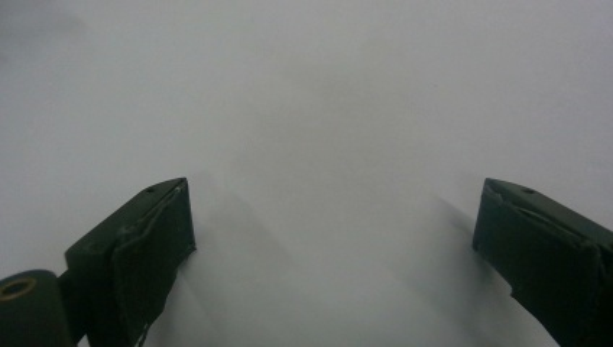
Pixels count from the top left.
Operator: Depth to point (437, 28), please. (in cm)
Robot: Around 15 centimetres.
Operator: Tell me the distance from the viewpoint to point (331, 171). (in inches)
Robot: Around 5 inches.
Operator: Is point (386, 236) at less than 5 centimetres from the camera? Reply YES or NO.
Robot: NO.
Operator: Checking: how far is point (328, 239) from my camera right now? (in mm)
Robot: Around 110 millimetres.
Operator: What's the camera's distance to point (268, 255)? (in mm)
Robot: Around 107 millimetres.
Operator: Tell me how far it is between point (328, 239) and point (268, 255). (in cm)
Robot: Around 2 centimetres.
